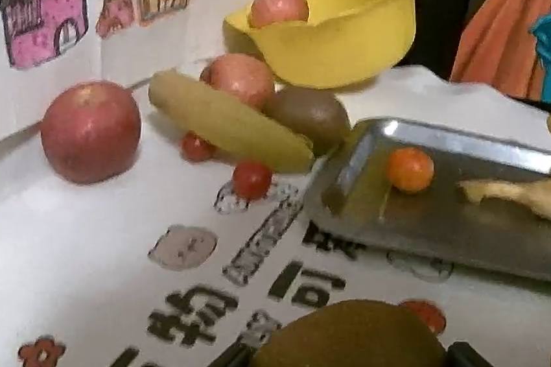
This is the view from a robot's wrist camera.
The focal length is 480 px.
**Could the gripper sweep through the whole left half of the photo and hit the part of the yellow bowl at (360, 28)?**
No

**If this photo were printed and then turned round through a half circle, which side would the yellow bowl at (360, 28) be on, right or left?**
Left

